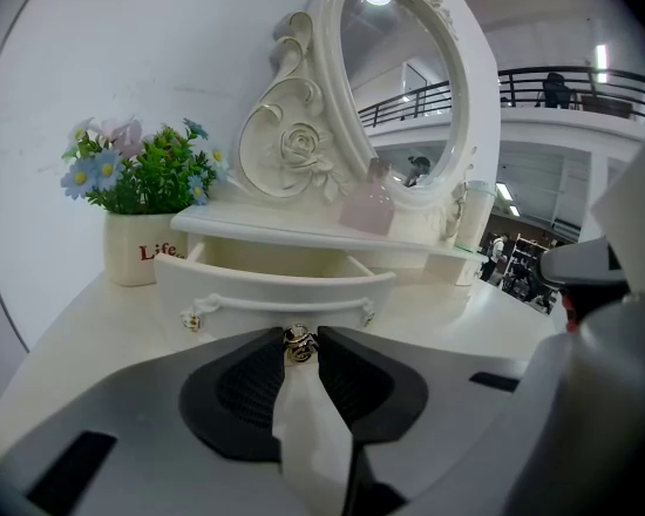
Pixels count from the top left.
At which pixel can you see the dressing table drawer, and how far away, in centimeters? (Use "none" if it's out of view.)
(271, 291), 10 cm
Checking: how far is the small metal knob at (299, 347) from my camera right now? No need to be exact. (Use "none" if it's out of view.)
10 cm
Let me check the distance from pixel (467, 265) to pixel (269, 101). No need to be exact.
55 cm
